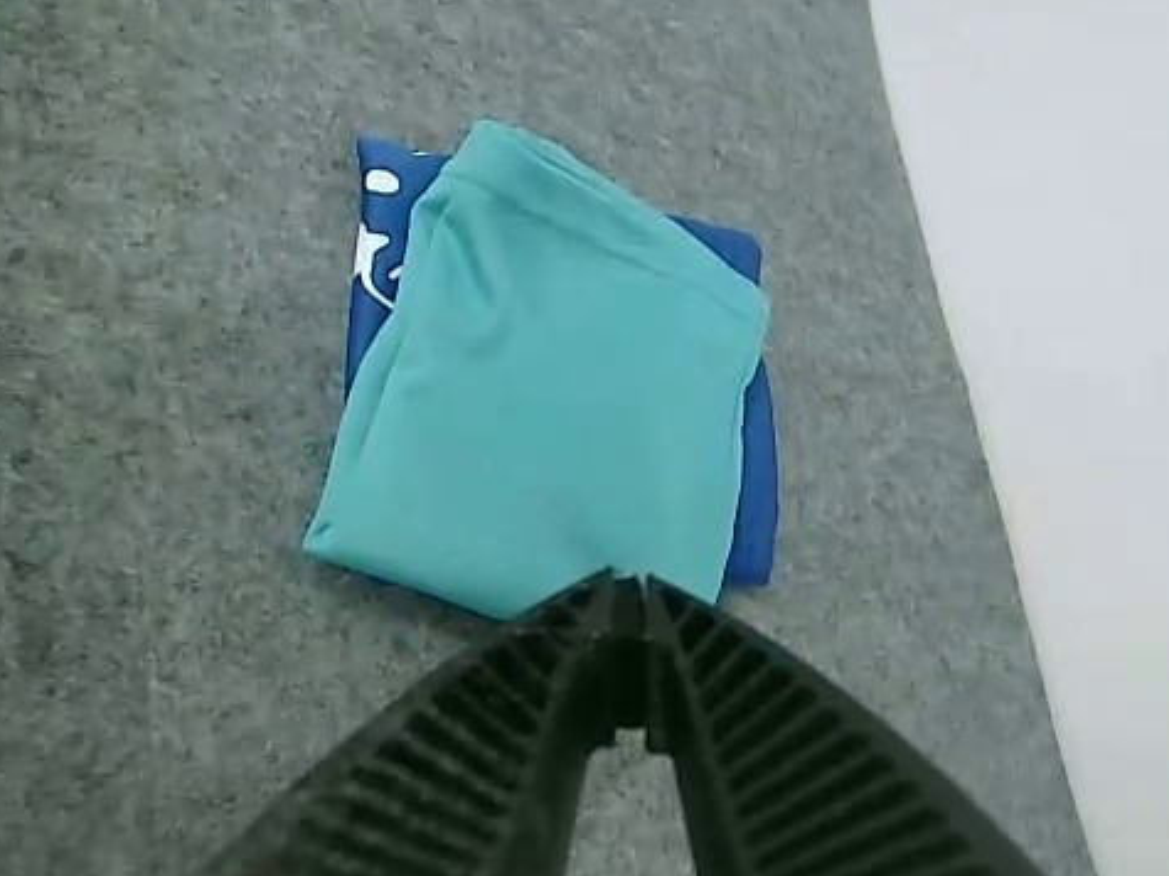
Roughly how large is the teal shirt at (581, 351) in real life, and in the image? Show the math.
Physical size ~ 16.0 cm
Opposite edges: (492, 616), (634, 197)
Apparent size = sqrt((634 - 492)**2 + (616 - 197)**2) = 442 px
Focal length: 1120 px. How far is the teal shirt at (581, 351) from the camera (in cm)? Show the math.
Depth = focal length * physical size / apparent size = 1120 * 16.0 / 442 = 40.5 cm
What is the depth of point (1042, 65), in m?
0.60
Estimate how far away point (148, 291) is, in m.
0.34
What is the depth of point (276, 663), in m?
0.33
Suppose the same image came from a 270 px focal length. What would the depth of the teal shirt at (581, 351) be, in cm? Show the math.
Depth = focal length * physical size / apparent size = 270 * 16.0 / 442 = 9.8 cm
